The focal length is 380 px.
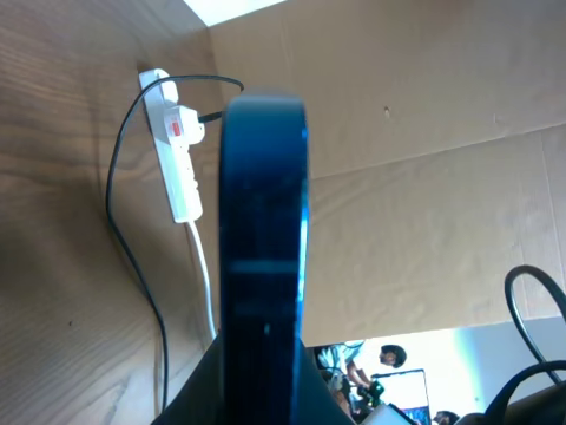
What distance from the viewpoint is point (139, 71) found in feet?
1.67

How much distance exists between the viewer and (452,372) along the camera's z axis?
10.115 ft

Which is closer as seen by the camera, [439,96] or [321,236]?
[439,96]

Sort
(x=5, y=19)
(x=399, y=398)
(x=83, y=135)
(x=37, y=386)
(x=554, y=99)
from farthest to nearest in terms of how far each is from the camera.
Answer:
(x=399, y=398)
(x=554, y=99)
(x=83, y=135)
(x=5, y=19)
(x=37, y=386)

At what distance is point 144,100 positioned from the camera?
49.9 cm

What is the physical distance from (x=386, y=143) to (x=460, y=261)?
317 mm

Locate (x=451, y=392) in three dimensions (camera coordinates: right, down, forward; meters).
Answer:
(1.318, 1.416, 3.066)

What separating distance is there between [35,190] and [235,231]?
29.6 centimetres

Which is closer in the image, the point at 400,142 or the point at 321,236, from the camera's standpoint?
the point at 400,142

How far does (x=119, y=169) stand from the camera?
411mm

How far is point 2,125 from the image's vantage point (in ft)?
0.87

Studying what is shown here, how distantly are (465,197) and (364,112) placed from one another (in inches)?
11.49

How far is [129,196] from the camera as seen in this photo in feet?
1.38

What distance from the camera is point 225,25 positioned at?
2.993 feet

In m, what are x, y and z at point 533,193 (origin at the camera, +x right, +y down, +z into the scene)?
(0.532, -0.041, 0.840)

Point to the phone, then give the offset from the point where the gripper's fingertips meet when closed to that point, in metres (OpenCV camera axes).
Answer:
(262, 224), offset (0.003, -0.032, -0.040)

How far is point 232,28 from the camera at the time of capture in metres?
0.91

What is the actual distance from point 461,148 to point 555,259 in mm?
310
